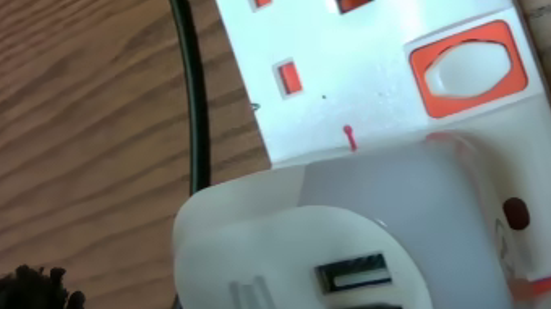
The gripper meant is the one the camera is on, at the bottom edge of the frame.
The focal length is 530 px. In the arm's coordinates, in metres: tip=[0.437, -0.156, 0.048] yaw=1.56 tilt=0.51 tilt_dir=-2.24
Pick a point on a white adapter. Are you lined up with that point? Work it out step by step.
White adapter: pixel (355, 256)
Where the gripper would land: (316, 300)
Gap right in the picture ≈ 0.009 m
Gap up in the picture ≈ 0.011 m
Picture right, in the arm's axes = (cos(yaw), sin(yaw)) = (cos(1.56), sin(1.56)) = (0.011, 1.000)
Picture up, in the arm's axes = (-sin(yaw), cos(yaw)) = (-1.000, 0.011)
Move = gap right · picture right + gap up · picture up = 0.009 · (0.011, 1.000) + 0.011 · (-1.000, 0.011) = (-0.011, 0.009) m
New position = tip + move = (0.437, -0.156) + (-0.011, 0.009) = (0.426, -0.147) m
Distance to move = √((-0.011)² + 0.009²) = 0.014 m
Lined up (within 0.02 m)? 0.014 < 0.02, so yes
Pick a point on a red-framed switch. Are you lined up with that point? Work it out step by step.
Red-framed switch: pixel (464, 73)
Where the gripper would land: (316, 300)
Gap right in the picture ≈ 0.020 m
Gap up in the picture ≈ 0.040 m
Picture right, in the arm's axes = (cos(yaw), sin(yaw)) = (cos(1.56), sin(1.56)) = (0.011, 1.000)
Picture up, in the arm's axes = (-sin(yaw), cos(yaw)) = (-1.000, 0.011)
Move = gap right · picture right + gap up · picture up = 0.020 · (0.011, 1.000) + 0.040 · (-1.000, 0.011) = (-0.040, 0.020) m
New position = tip + move = (0.437, -0.156) + (-0.040, 0.020) = (0.397, -0.136) m
Distance to move = √((-0.040)² + 0.020²) = 0.045 m
Lined up (within 0.02 m)? 0.045 ≥ 0.02, so no
